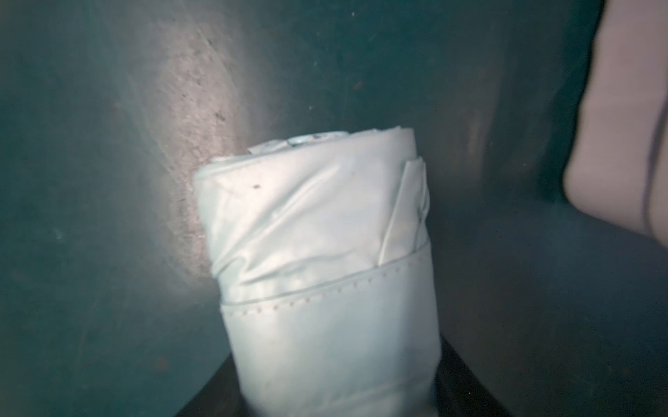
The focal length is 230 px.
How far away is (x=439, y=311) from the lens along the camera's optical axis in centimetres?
13.1

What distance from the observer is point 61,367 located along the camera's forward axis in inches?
5.03

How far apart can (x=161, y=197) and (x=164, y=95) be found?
0.05 meters

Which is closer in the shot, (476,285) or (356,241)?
(356,241)

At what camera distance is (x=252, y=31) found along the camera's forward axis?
0.357ft

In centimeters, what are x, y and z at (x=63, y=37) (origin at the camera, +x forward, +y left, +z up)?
(10.4, 12.1, 6.7)

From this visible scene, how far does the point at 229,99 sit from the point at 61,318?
0.462 feet

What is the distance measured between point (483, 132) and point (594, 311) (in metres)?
0.12

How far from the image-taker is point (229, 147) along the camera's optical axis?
0.12 meters

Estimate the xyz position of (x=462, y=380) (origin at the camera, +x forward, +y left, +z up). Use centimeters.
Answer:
(6.1, -3.4, -4.4)

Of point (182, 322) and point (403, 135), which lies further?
point (182, 322)

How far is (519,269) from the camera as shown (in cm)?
13.0

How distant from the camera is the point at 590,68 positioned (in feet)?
0.39

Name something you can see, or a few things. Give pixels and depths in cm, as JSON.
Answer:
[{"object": "umbrella", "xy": [325, 252], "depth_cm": 5.5}]

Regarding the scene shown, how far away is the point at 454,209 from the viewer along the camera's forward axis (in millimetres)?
125

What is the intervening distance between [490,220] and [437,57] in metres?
0.08

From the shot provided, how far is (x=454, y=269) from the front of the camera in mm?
129

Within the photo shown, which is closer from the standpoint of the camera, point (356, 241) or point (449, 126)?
point (356, 241)
